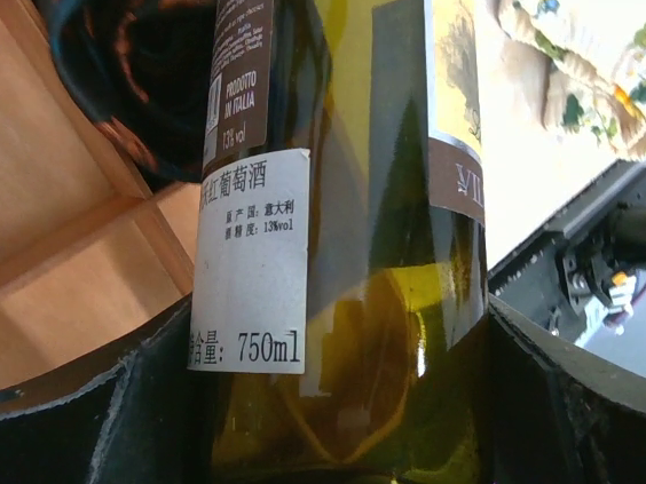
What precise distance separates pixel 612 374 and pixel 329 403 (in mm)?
50

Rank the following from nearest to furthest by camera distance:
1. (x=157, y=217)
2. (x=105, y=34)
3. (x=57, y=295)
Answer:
(x=105, y=34)
(x=157, y=217)
(x=57, y=295)

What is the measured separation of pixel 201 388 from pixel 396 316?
4.4 centimetres

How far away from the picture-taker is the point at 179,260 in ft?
0.703

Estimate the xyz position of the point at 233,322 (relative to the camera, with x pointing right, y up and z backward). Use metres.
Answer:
(-0.018, -0.016, -0.101)

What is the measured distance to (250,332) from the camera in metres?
0.098

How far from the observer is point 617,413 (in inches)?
2.52

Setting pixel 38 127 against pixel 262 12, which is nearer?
pixel 262 12

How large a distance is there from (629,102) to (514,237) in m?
0.128

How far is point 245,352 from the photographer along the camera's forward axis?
0.097 meters

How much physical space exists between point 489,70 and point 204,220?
30.3 cm

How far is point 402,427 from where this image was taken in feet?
0.294

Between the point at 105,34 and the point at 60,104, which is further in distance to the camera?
the point at 60,104

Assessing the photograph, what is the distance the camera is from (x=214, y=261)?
109 mm

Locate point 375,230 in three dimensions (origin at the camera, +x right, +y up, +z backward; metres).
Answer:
(0.010, 0.002, -0.097)

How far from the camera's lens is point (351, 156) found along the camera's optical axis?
0.329 feet

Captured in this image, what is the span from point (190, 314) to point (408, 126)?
2.57 inches

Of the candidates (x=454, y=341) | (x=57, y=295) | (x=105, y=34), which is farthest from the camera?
(x=57, y=295)

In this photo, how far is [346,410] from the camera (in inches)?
3.54

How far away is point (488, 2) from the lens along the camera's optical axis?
1.120 feet

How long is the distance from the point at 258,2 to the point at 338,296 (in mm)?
72

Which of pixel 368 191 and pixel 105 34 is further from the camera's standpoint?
pixel 105 34

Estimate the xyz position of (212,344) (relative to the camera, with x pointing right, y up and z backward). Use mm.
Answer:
(-23, -21, -103)
